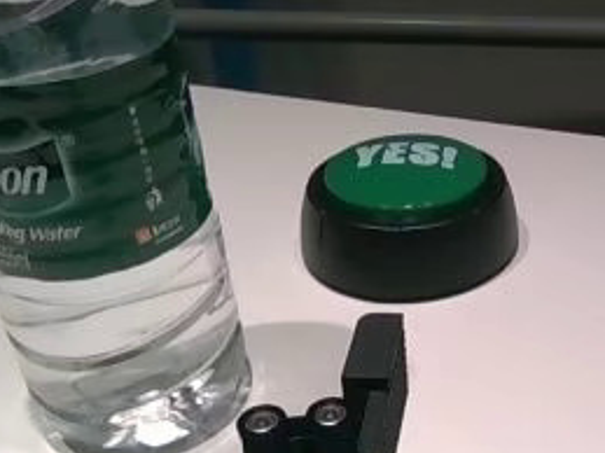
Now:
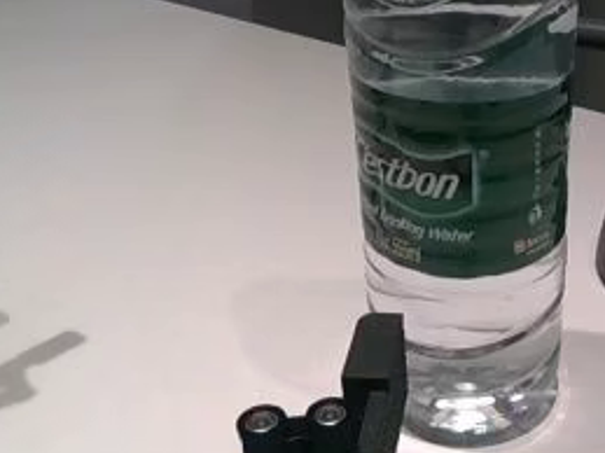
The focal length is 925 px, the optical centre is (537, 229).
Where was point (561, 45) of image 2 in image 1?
[141, 14]
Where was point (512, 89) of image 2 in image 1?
[84, 65]
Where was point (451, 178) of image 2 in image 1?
[38, 170]
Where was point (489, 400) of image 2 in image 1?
[165, 408]
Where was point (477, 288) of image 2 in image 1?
[106, 288]
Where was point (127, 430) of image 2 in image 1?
out of view
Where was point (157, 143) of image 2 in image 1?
out of view
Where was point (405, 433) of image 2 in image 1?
out of view
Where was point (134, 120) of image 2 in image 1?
out of view
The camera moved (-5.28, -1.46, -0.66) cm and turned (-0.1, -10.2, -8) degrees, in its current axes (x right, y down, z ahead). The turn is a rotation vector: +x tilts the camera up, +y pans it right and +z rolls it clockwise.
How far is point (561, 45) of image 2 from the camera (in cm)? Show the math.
Match in image 1: (141, 14)
Lens distortion: small
Corrected for the turn = (141, 14) rotated by (0.1, 10.2, 8) degrees = (355, -15)
Shift in x = 355 - 561 = -206 px
Pixels from centre = 355 - 537 = -182 px
Depth = (focal length × move right - pixels from centre × move ahead) / shift = (925 × (-5.28) - (-182) × (-0.66)) / (-206) = (-4884 - 120.12) / (-206) = -5004.12 / (-206) = 24.3 cm
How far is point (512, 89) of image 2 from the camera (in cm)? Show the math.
Match in image 1: (84, 65)
Lens distortion: small
Corrected for the turn = (84, 65) rotated by (0.1, 10.2, 8) degrees = (298, 27)
Shift in x = 298 - 512 = -214 px
Pixels from centre = 298 - 537 = -239 px
Depth = (focal length × move right - pixels from centre × move ahead) / shift = (925 × (-5.28) - (-239) × (-0.66)) / (-214) = (-4884 - 157.74) / (-214) = -5041.74 / (-214) = 23.6 cm
